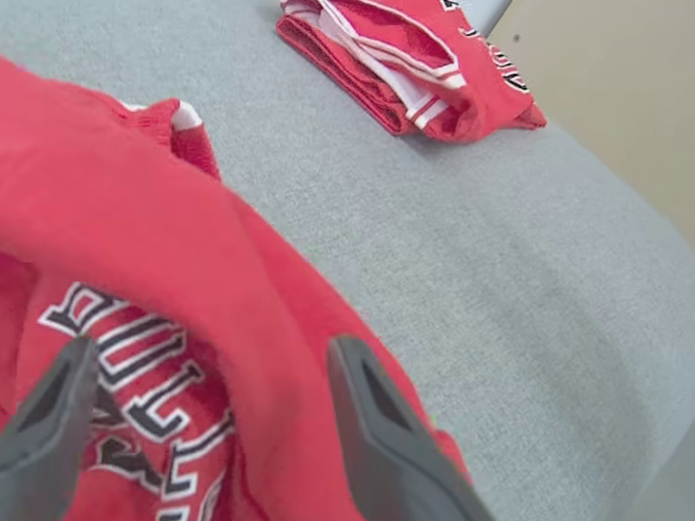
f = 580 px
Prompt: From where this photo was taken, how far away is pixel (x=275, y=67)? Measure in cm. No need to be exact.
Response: The depth is 37 centimeters.

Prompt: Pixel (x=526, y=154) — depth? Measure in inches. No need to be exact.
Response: 19 inches or so.

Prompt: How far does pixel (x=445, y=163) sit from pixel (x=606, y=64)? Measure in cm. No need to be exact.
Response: Roughly 80 centimeters.

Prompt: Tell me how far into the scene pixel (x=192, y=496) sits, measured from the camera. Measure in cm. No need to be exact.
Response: Around 10 centimeters.

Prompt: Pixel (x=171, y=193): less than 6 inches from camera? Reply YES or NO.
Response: YES

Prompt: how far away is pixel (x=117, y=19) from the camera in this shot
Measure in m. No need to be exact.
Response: Approximately 0.32 meters.

